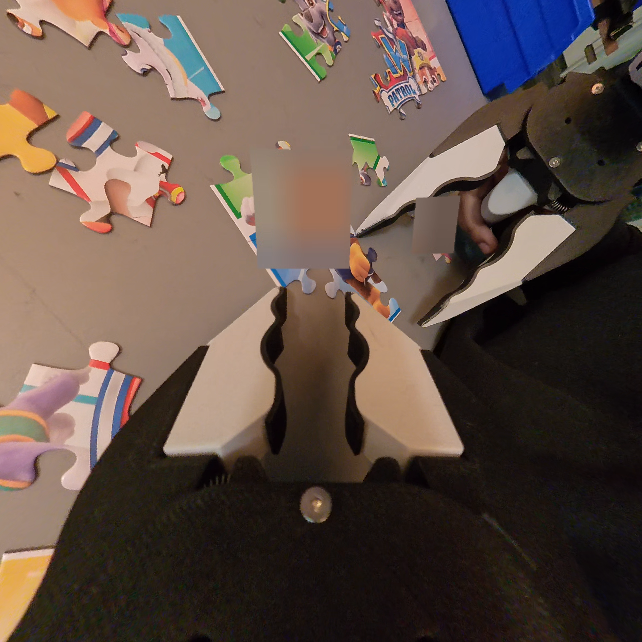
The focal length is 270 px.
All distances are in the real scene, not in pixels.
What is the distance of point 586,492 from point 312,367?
154 millimetres

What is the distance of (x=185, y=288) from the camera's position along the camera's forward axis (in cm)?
12.6

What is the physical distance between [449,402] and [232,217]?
133 mm

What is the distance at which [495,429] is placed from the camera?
69 mm

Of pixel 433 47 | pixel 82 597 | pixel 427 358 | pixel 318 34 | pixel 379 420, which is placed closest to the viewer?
pixel 82 597

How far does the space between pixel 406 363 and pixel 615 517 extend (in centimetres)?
14.2

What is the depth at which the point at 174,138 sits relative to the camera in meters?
0.13

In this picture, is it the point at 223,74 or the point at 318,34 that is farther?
the point at 318,34

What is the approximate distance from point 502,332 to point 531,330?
1.9 cm

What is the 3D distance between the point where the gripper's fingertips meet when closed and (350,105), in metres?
0.17

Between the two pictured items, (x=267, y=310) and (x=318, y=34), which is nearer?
(x=267, y=310)

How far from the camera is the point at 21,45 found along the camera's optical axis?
10.4 cm

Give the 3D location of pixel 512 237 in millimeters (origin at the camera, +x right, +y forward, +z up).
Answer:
(118, 166, 51)

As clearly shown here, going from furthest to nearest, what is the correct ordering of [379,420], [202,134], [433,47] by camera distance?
[433,47] > [202,134] > [379,420]

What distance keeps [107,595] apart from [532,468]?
195 millimetres

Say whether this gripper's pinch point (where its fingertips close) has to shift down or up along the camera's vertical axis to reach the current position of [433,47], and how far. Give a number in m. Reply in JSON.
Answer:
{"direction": "up", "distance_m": 0.304}

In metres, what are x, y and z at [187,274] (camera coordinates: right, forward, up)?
(-0.063, 0.127, 0.022)

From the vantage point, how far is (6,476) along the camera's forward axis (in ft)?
0.28

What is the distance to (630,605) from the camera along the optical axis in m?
0.11

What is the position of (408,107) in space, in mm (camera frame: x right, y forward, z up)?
(86, 264, 209)

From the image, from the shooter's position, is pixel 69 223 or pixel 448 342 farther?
pixel 448 342

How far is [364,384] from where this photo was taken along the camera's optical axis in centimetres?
8.1

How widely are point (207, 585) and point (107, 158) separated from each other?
0.15 metres

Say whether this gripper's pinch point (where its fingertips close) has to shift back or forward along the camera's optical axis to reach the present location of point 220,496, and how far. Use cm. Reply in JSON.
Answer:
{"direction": "back", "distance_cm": 10.2}

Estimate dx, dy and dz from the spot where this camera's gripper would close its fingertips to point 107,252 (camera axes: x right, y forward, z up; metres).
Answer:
(-0.088, -0.042, 0.014)

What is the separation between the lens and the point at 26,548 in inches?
3.42

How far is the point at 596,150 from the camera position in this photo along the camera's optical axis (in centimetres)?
15.2
